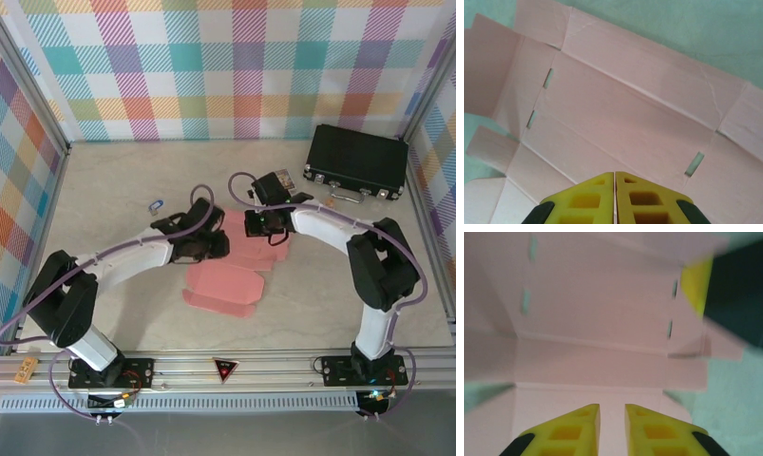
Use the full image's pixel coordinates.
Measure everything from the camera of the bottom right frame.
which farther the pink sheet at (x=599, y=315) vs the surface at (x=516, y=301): pink sheet at (x=599, y=315)
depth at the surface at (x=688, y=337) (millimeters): 213
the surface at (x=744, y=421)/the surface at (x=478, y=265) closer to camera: surface at (x=478, y=265)
